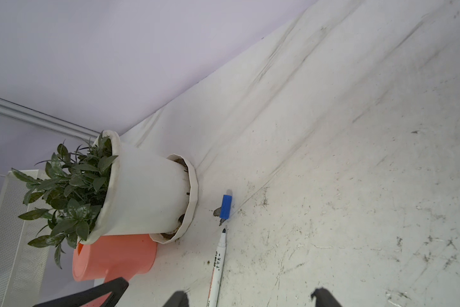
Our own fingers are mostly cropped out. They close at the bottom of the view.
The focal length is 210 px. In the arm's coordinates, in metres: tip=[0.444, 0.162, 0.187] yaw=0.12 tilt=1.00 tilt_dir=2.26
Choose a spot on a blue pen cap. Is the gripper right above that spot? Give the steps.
Blue pen cap: at (225, 212)
Spot straight below the gripper: (354, 279)
Offset right in the picture: about -0.170 m
Offset up in the picture: about 0.079 m
Picture right, in the arm's axes = (cos(yaw), sin(yaw)) = (cos(0.12), sin(0.12)) = (0.993, 0.120)
Picture up, in the arm's axes = (-sin(yaw), cos(yaw)) = (-0.120, 0.993)
Move = offset right * picture right + offset up * picture up = -0.170 * (0.993, 0.120) + 0.079 * (-0.120, 0.993) = (-0.178, 0.058) m
New position = tip + move = (0.444, 0.162) + (-0.178, 0.058) = (0.266, 0.220) m
Length of the move = sqrt((-0.178)^2 + 0.058^2) = 0.187 m
Lined up (within 0.02 m)? 0.187 >= 0.02, so no
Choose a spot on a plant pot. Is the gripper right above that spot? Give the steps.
Plant pot: at (153, 188)
Spot straight below the gripper: (354, 279)
Offset right in the picture: about -0.256 m
Offset up in the picture: about 0.113 m
Picture right, in the arm's axes = (cos(yaw), sin(yaw)) = (cos(0.12), sin(0.12)) = (0.993, 0.120)
Picture up, in the arm's axes = (-sin(yaw), cos(yaw)) = (-0.120, 0.993)
Move = offset right * picture right + offset up * picture up = -0.256 * (0.993, 0.120) + 0.113 * (-0.120, 0.993) = (-0.268, 0.081) m
New position = tip + move = (0.444, 0.162) + (-0.268, 0.081) = (0.176, 0.243) m
Length of the move = sqrt((-0.268)^2 + 0.081^2) = 0.280 m
Lined up (within 0.02 m)? 0.280 >= 0.02, so no
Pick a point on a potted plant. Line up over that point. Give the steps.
Potted plant: at (115, 189)
Spot straight below the gripper: (354, 279)
Offset right in the picture: about -0.243 m
Offset up in the picture: about 0.096 m
Picture right, in the arm's axes = (cos(yaw), sin(yaw)) = (cos(0.12), sin(0.12)) = (0.993, 0.120)
Picture up, in the arm's axes = (-sin(yaw), cos(yaw)) = (-0.120, 0.993)
Move = offset right * picture right + offset up * picture up = -0.243 * (0.993, 0.120) + 0.096 * (-0.120, 0.993) = (-0.253, 0.066) m
New position = tip + move = (0.444, 0.162) + (-0.253, 0.066) = (0.191, 0.228) m
Length of the move = sqrt((-0.253)^2 + 0.066^2) = 0.261 m
Lined up before moving (within 0.02 m)? 0.261 >= 0.02, so no
